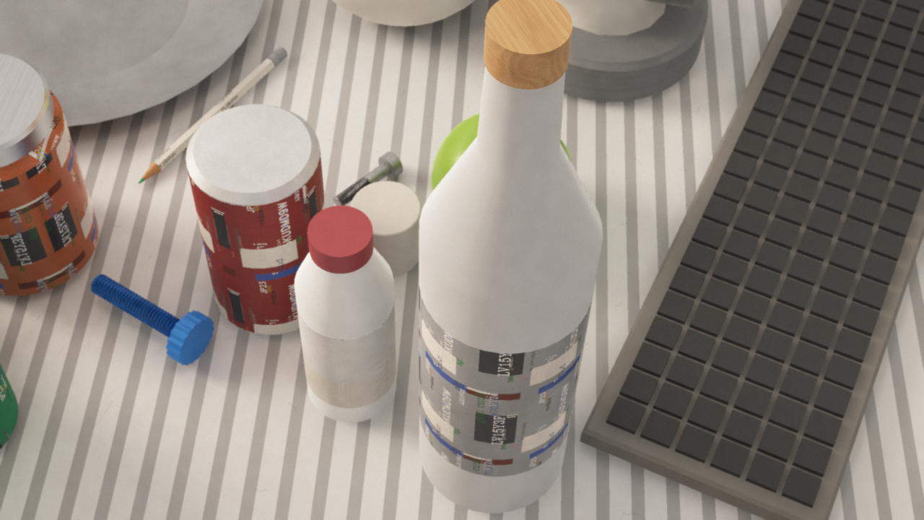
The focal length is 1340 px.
1. Are the camera and the can located at (255, 210) less than 0.45 meters apart?
no
2. Are the camera and the keyboard located at (783, 271) less than 1.3 meters apart?
yes
3. Are the camera and the bolt located at (383, 170) less than 1 meter apart?
yes
4. Are the camera and the cylinder located at (393, 222) less than 1.5 meters apart?
yes
5. Are the camera and point (881, 296) less than 1 meter apart?
yes
6. Are the camera and point (831, 139) less than 0.43 meters apart?
no
7. Estimate, in the real 3D scene, the distance from the cylinder located at (393, 222) to the can located at (255, 210). Use a full sentence.
The can located at (255, 210) lies at a distance from the cylinder located at (393, 222) of about 0.11 meters.
